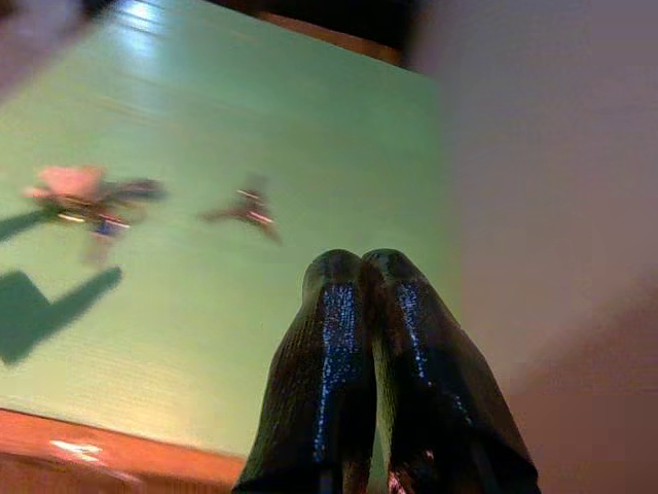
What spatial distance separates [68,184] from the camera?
0.318 metres

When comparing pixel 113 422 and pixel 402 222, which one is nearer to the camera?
pixel 113 422

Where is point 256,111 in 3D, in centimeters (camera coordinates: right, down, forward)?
(-8.0, -14.4, 46.0)

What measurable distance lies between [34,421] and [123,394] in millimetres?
46

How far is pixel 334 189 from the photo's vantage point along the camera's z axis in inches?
15.98

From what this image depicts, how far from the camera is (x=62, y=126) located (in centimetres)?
37.3

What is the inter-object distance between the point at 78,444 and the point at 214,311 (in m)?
0.106

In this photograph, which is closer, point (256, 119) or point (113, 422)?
point (113, 422)

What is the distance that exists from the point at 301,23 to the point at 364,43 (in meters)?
0.143

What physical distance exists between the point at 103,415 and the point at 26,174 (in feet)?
0.682

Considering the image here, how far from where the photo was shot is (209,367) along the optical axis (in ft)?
0.879

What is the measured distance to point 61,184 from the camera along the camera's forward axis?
0.316 meters

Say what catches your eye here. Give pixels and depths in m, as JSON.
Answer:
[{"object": "pale pink tag", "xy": [78, 190], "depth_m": 0.319}]

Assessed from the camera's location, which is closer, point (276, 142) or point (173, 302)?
point (173, 302)

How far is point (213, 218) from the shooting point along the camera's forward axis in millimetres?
345

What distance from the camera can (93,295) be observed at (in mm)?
279

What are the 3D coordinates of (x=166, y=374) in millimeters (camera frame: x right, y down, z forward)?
(-102, 82, 260)

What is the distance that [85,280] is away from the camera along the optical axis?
0.284m
